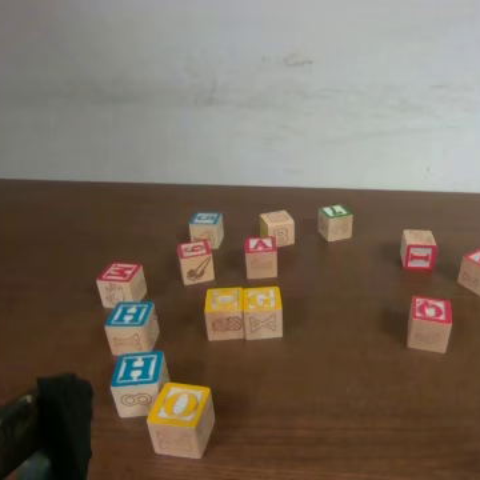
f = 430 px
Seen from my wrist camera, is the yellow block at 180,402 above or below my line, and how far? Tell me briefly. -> Should be 5.2 in down.
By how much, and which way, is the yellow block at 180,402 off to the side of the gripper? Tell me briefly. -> About 2.9 in to the left, I think.
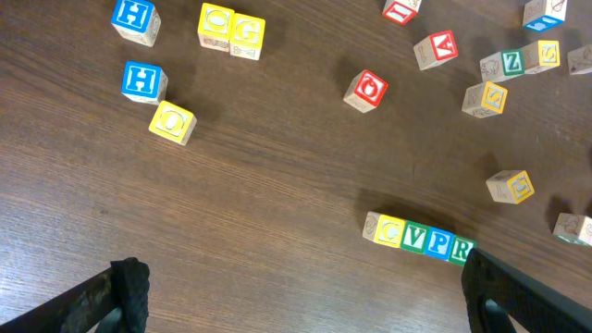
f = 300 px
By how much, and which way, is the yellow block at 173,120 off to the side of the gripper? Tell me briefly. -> About 4.4 in to the left, I think.
